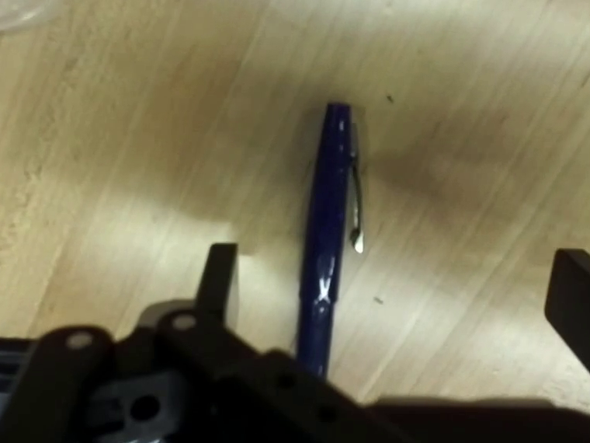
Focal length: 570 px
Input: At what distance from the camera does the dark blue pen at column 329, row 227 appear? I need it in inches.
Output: 6.4 inches.
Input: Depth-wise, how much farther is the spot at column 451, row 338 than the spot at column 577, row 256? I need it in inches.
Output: 1.4 inches.
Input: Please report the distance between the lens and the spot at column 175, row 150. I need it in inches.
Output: 6.6 inches.
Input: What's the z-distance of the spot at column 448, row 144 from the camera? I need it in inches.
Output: 6.5 inches.
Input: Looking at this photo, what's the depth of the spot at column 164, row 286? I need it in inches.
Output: 7.1 inches.
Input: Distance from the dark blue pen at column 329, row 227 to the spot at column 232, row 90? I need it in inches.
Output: 1.9 inches.
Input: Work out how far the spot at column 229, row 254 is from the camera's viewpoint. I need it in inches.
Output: 5.7 inches.
